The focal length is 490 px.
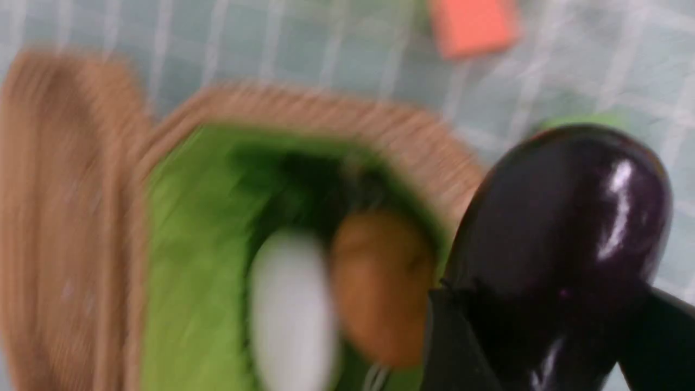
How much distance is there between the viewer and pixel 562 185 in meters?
0.096

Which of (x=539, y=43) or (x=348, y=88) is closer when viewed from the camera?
(x=539, y=43)

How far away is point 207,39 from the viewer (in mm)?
335

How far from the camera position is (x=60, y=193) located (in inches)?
13.51

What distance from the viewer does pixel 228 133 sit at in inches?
8.47

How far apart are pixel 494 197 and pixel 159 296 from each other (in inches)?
8.02

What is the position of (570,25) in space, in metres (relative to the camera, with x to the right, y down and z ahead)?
(0.120, -0.096, 0.269)

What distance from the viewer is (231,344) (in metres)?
0.306

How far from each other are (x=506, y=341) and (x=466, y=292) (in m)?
0.014

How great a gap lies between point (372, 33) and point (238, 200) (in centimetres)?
13.0

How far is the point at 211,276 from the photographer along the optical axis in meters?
0.285

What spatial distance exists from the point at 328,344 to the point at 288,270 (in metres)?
0.050

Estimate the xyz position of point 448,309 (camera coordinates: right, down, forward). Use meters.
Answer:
(0.020, 0.022, 0.100)

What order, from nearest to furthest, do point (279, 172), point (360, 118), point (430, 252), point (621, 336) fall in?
point (621, 336) < point (360, 118) < point (430, 252) < point (279, 172)

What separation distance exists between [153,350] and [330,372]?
99 mm

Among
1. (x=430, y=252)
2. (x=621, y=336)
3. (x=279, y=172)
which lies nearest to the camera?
(x=621, y=336)

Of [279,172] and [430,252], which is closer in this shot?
[430,252]

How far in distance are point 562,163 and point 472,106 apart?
202 millimetres

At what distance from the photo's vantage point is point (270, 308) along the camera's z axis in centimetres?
27.5

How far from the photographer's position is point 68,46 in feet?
1.211

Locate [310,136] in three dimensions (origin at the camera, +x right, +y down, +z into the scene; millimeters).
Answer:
(-16, -25, 189)

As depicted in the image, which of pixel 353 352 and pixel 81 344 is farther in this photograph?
pixel 81 344

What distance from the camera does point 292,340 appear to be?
0.900ft
